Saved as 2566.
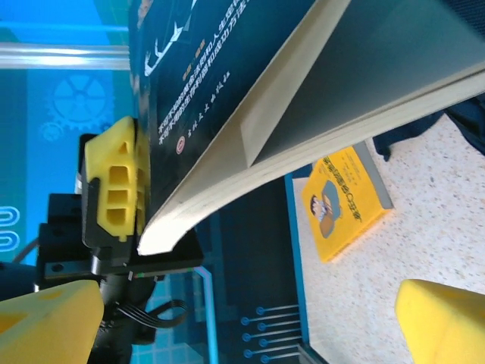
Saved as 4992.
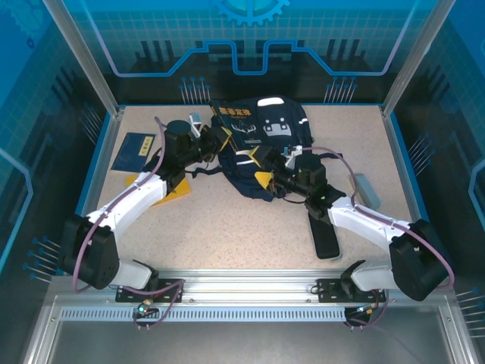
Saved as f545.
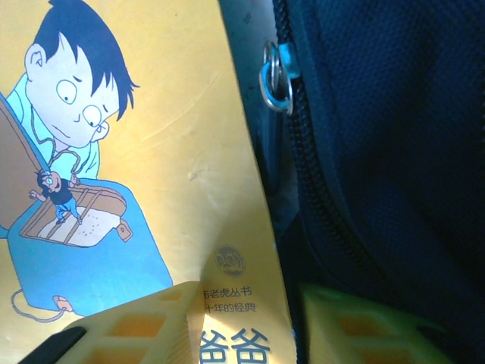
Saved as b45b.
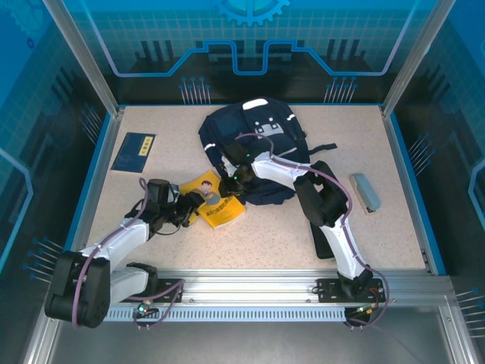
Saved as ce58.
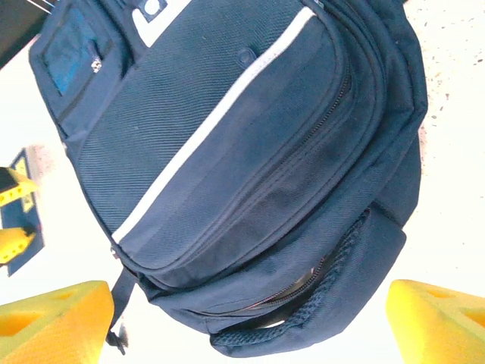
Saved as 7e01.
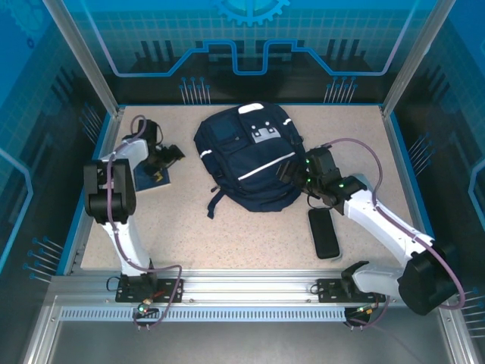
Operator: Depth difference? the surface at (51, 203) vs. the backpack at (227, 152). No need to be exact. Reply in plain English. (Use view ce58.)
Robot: By about 26 cm.
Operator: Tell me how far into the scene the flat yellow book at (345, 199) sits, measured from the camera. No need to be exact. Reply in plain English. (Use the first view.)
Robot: The flat yellow book at (345, 199) sits about 44 cm away.
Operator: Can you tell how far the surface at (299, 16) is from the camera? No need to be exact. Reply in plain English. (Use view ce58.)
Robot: The depth is 18 cm.
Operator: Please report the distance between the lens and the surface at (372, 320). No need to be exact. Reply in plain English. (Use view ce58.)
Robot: About 21 cm from the camera.
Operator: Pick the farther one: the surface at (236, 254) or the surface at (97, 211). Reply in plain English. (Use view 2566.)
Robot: Looks like the surface at (236, 254).
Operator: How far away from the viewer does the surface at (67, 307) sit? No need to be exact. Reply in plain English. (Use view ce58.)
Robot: 7 cm from the camera.
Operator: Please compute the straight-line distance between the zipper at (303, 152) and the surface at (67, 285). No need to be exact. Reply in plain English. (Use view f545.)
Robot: I'd say 9 cm.
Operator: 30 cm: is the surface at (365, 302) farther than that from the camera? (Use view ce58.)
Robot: no
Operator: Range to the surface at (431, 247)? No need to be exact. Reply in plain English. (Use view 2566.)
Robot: Somewhere near 30 cm.
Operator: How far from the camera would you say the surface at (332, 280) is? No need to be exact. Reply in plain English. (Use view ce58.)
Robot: About 17 cm.
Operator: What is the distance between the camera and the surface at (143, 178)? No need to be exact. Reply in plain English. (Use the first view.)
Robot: Somewhere near 16 cm.
